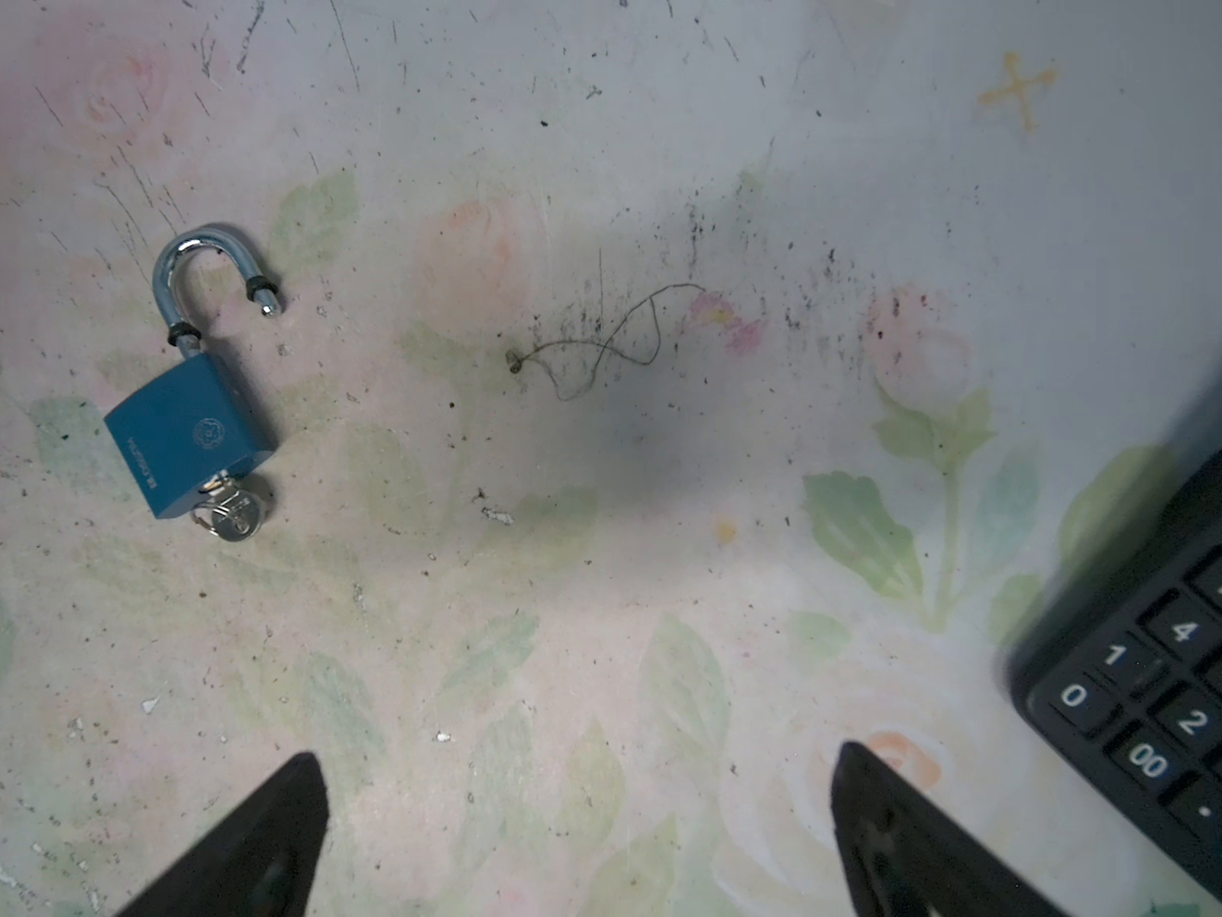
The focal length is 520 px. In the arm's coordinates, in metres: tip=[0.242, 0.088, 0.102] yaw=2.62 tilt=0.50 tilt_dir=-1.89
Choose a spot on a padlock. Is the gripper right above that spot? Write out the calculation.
Padlock: pixel (184, 428)
Going straight down, the gripper lands at: (593, 634)
Error right in the image ~ -0.141 m
Error up in the image ~ 0.069 m
Image right, in the arm's axes = (cos(yaw), sin(yaw)) = (cos(2.62), sin(2.62)) = (-0.867, 0.498)
Image up, in the arm's axes = (-sin(yaw), cos(yaw)) = (-0.498, -0.867)
Move = error right * image right + error up * image up = -0.141 * (-0.867, 0.498) + 0.069 * (-0.498, -0.867) = (0.088, -0.130) m
New position = tip + move = (0.242, 0.088) + (0.088, -0.130) = (0.330, -0.042) m
Length of the move = sqrt(0.088**2 + (-0.130)**2) = 0.157 m
Lined up (within 0.02 m)? 0.157 >= 0.02, so no
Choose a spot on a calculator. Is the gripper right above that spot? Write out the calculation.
Calculator: pixel (1151, 670)
Going straight down, the gripper lands at: (593, 634)
Error right in the image ~ 0.175 m
Error up in the image ~ -0.003 m
Image right, in the arm's axes = (cos(yaw), sin(yaw)) = (cos(2.62), sin(2.62)) = (-0.867, 0.498)
Image up, in the arm's axes = (-sin(yaw), cos(yaw)) = (-0.498, -0.867)
Move = error right * image right + error up * image up = 0.175 * (-0.867, 0.498) + (-0.003) * (-0.498, -0.867) = (-0.150, 0.090) m
New position = tip + move = (0.242, 0.088) + (-0.150, 0.090) = (0.092, 0.178) m
Length of the move = sqrt((-0.150)**2 + 0.090**2) = 0.175 m
Lined up (within 0.02 m)? 0.175 >= 0.02, so no
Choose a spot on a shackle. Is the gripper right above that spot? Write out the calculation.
Shackle: pixel (209, 237)
Going straight down, the gripper lands at: (593, 634)
Error right in the image ~ -0.142 m
Error up in the image ~ 0.136 m
Image right, in the arm's axes = (cos(yaw), sin(yaw)) = (cos(2.62), sin(2.62)) = (-0.867, 0.498)
Image up, in the arm's axes = (-sin(yaw), cos(yaw)) = (-0.498, -0.867)
Move = error right * image right + error up * image up = -0.142 * (-0.867, 0.498) + 0.136 * (-0.498, -0.867) = (0.055, -0.189) m
New position = tip + move = (0.242, 0.088) + (0.055, -0.189) = (0.297, -0.101) m
Length of the move = sqrt(0.055**2 + (-0.189)**2) = 0.197 m
Lined up (within 0.02 m)? 0.197 >= 0.02, so no
